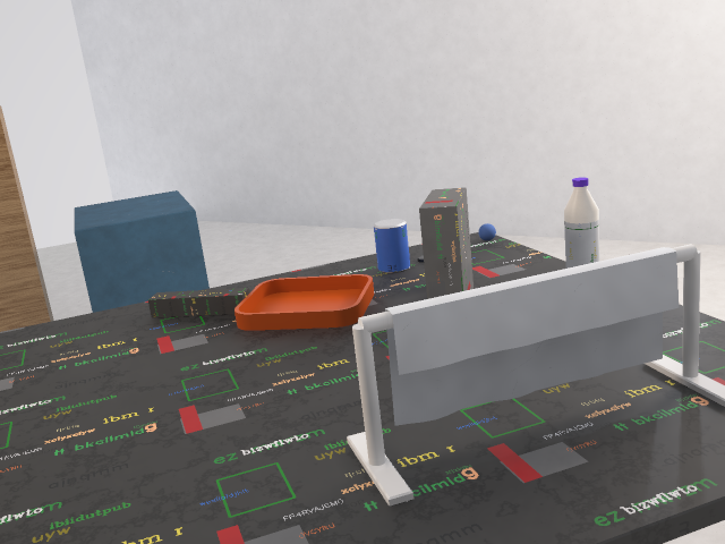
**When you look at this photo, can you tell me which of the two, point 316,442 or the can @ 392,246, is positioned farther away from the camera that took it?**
The can @ 392,246

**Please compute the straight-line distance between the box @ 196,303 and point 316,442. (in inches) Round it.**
25 inches

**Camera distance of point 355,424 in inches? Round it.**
41 inches

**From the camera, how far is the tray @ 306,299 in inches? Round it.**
62 inches

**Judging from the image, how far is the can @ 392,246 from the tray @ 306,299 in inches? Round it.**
9 inches

